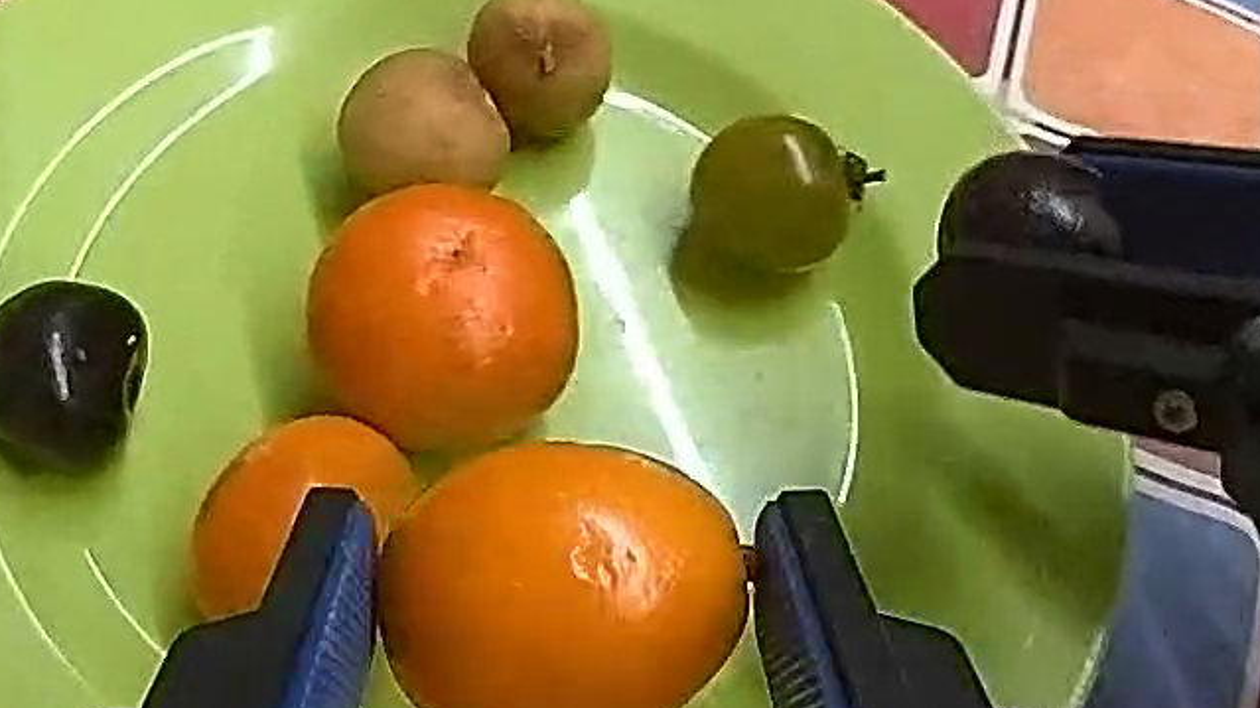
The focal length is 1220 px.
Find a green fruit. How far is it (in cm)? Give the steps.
Location: (771, 192)
Edges: (700, 151), (843, 239)
Apparent size = √((843 − 700)² + (239 − 151)²) = 168 px
Real size ≈ 2.8 cm
Distance = focal length × real size ÷ apparent size = 1220 × 2.8 ÷ 168 = 20.3 cm
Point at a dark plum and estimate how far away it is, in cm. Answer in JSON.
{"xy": [58, 375], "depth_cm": 16.2}
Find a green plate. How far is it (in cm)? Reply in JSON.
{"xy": [107, 139], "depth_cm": 20.6}
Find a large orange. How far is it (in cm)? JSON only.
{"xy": [560, 596], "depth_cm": 10.7}
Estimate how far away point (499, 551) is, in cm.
10.9
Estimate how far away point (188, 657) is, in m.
0.091
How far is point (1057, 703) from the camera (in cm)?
15.3
